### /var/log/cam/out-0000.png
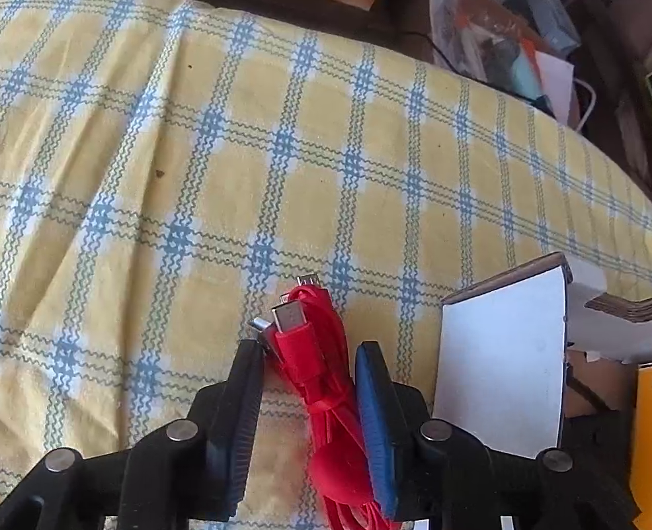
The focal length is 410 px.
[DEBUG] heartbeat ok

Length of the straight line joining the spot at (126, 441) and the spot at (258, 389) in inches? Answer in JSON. {"estimate_in": 1.9}
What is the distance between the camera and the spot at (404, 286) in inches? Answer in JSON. {"estimate_in": 6.2}
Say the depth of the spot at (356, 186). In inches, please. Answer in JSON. {"estimate_in": 6.3}
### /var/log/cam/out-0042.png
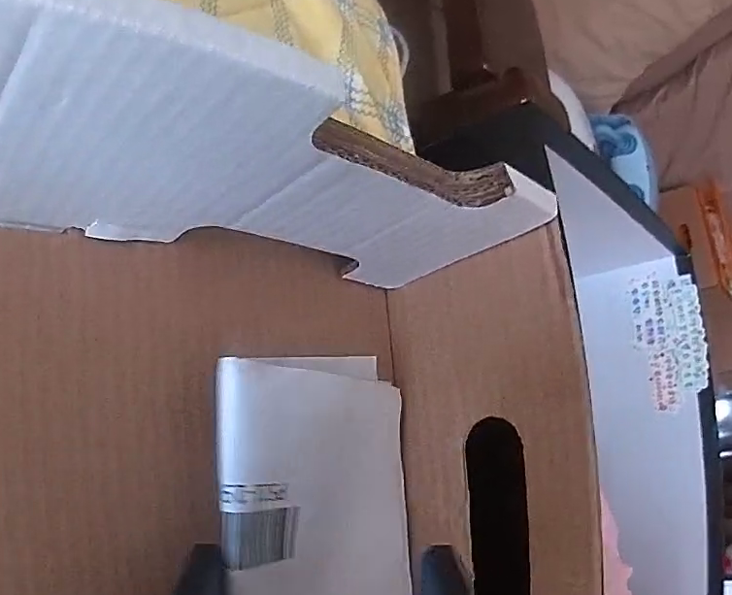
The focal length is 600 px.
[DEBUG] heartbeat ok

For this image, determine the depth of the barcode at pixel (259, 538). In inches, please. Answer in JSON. {"estimate_in": 4.8}
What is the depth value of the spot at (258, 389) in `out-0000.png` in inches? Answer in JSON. {"estimate_in": 4.1}
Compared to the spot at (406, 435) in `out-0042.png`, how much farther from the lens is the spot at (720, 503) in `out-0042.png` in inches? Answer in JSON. {"estimate_in": 8.5}
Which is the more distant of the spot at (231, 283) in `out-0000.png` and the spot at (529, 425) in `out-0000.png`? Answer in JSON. {"estimate": "spot at (231, 283) in `out-0000.png`"}
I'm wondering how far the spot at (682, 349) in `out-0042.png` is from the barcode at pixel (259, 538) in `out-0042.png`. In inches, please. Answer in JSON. {"estimate_in": 16.3}
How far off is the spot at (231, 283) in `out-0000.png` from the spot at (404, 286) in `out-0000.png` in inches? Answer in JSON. {"estimate_in": 2.6}
